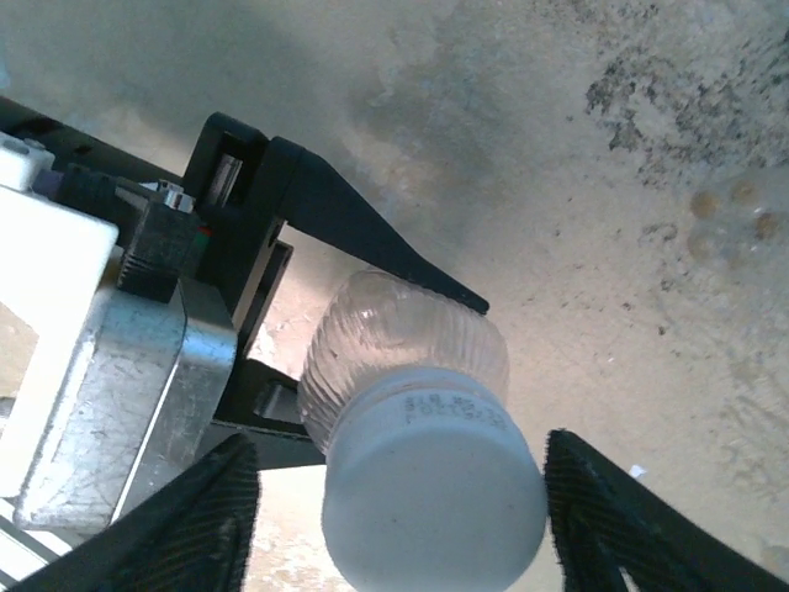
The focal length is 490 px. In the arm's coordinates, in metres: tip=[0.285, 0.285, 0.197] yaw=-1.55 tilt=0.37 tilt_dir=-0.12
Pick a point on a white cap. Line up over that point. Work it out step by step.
White cap: pixel (434, 502)
Spot straight below the gripper: (402, 457)
Gap right in the picture ≈ 0.005 m
Gap up in the picture ≈ -0.002 m
Picture right, in the arm's axes = (cos(yaw), sin(yaw)) = (cos(-1.55), sin(-1.55)) = (0.021, -1.000)
Picture up, in the arm's axes = (-sin(yaw), cos(yaw)) = (1.000, 0.021)
Move = gap right × picture right + gap up × picture up = 0.005 × (0.021, -1.000) + (-0.002) × (1.000, 0.021) = (-0.002, -0.005) m
Goal = tip + move = (0.285, 0.285) + (-0.002, -0.005) = (0.283, 0.280) m
Length of the move = √((-0.002)² + (-0.005)²) = 0.005 m
Already lined up (within 0.02 m)? 0.005 < 0.02, so yes
